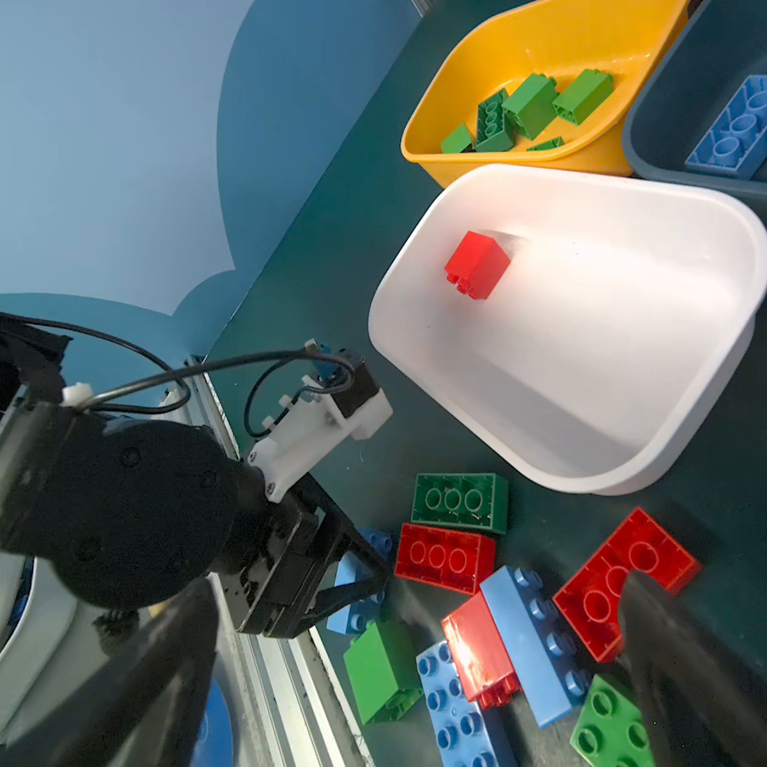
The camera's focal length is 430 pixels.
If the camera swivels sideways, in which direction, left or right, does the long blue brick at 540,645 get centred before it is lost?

right

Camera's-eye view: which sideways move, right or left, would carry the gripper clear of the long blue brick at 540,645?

left

